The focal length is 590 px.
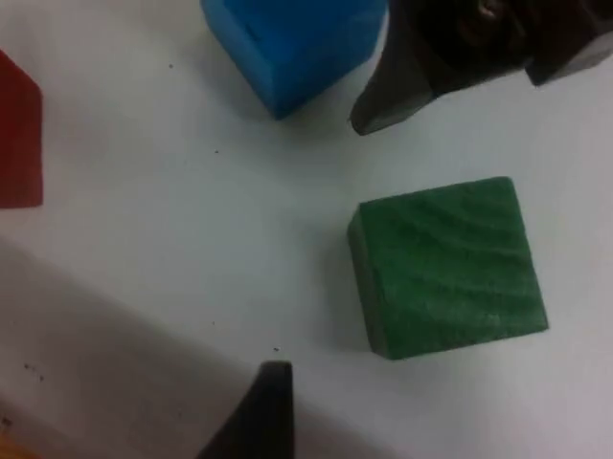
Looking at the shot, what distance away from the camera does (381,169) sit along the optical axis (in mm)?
231

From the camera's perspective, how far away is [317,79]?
22.2 cm

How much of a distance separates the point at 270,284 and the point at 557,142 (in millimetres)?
125

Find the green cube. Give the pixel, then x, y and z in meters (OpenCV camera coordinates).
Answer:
(447, 269), at (0.041, 0.009, 0.175)

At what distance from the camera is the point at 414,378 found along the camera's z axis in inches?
8.58

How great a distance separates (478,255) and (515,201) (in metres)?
0.021

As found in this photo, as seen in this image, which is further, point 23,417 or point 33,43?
point 33,43

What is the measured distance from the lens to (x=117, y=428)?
215mm

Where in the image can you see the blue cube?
(288,43)

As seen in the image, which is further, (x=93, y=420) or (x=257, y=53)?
(x=93, y=420)

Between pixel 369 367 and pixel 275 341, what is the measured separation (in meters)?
0.036

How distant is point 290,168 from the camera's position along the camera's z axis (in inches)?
9.11

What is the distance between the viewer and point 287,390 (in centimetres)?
10.2

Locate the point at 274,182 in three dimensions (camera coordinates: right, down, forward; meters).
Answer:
(-0.014, -0.023, 0.230)

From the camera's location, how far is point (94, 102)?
0.236 metres

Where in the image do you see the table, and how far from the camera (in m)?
(192, 240), 0.227 m

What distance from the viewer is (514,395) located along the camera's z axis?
217 millimetres

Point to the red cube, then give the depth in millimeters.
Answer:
[19, 143], 224 millimeters

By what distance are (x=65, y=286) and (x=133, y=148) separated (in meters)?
0.059

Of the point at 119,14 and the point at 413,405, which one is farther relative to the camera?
the point at 119,14

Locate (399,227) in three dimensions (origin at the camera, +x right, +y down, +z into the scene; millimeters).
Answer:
(27, -4, 177)
